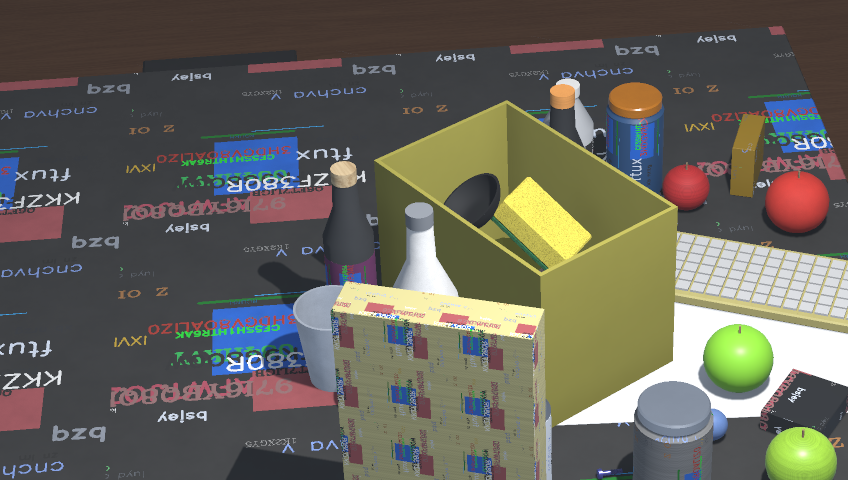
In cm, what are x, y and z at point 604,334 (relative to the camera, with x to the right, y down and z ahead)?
(20.3, 10.6, 244.5)

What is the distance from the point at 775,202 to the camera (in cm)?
271.8

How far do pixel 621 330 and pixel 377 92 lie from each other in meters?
0.74

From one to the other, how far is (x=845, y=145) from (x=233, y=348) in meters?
1.76

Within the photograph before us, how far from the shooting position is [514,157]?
8.688 feet

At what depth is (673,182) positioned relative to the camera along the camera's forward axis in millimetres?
2773

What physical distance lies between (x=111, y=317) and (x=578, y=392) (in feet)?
1.97

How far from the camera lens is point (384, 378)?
2.22 m

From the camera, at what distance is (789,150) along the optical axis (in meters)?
2.91

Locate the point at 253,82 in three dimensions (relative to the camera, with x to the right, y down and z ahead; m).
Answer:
(-0.244, -0.225, 3.106)

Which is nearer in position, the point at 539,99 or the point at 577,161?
the point at 577,161

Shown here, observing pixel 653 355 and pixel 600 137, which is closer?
pixel 653 355

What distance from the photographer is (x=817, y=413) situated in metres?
2.42

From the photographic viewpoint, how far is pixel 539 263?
2.51m

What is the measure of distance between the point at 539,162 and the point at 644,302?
0.24 m

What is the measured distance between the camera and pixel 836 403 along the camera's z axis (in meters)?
2.43

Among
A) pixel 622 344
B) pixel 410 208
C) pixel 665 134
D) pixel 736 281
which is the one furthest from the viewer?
pixel 665 134
